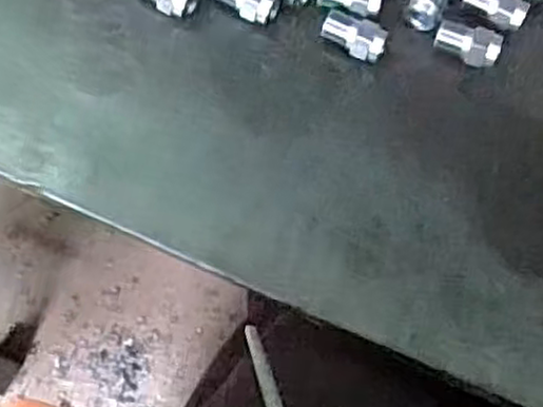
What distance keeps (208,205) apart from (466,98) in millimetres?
126

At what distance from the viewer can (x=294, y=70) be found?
0.362 m

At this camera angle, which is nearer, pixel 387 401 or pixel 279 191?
pixel 279 191

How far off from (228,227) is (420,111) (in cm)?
10.1

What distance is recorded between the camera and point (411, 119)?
1.155ft

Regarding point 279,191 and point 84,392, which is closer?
point 279,191

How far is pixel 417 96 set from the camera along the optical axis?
1.169 ft

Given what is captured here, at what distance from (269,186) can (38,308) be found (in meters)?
0.638

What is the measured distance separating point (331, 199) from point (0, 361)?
62.6 centimetres

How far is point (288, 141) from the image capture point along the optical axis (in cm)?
35.1

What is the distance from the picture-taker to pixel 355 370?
385 millimetres

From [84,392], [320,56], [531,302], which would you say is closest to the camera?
[531,302]

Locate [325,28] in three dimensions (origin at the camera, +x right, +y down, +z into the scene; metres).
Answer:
(0.024, -0.078, 0.352)

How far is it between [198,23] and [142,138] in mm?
61

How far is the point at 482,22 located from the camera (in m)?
0.359

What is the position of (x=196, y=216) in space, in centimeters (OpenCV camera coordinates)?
(-3.3, 0.6, 34.3)

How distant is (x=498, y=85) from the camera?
35.8 cm

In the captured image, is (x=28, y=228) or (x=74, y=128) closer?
(x=74, y=128)

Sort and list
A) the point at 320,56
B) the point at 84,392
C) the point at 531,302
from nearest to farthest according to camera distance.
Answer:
1. the point at 531,302
2. the point at 320,56
3. the point at 84,392

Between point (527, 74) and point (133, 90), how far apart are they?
0.590ft

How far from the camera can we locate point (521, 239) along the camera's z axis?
0.336m

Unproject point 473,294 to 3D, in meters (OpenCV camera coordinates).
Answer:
(0.085, 0.038, 0.329)

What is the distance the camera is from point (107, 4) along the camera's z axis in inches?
14.39
